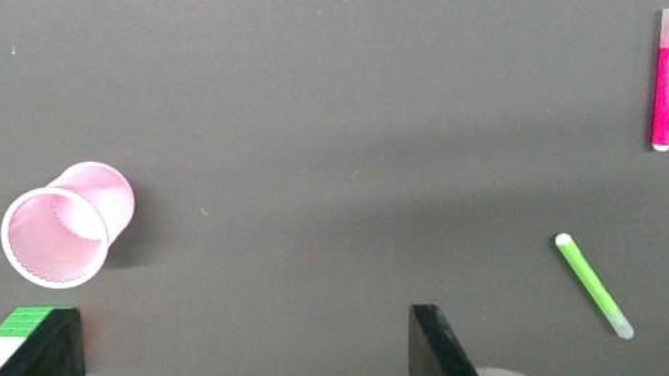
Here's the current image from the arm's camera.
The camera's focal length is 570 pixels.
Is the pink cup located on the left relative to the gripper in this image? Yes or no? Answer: yes
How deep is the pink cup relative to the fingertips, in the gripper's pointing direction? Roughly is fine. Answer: ~389 millimeters
